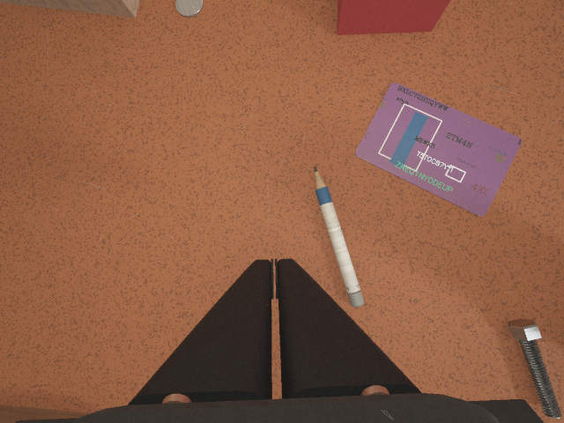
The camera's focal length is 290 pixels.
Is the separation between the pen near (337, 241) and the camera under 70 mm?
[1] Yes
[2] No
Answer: 2
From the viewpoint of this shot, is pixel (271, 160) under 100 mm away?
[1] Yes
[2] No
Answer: 2
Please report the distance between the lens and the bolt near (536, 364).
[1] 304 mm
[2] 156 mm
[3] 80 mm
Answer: 2
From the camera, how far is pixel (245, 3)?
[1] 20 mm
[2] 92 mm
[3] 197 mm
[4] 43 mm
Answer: 3
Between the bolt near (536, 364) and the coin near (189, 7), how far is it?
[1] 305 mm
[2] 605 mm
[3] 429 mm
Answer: 1
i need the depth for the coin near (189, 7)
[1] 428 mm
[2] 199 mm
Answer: 2
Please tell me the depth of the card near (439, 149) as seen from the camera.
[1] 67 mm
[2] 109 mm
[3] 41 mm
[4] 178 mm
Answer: 4
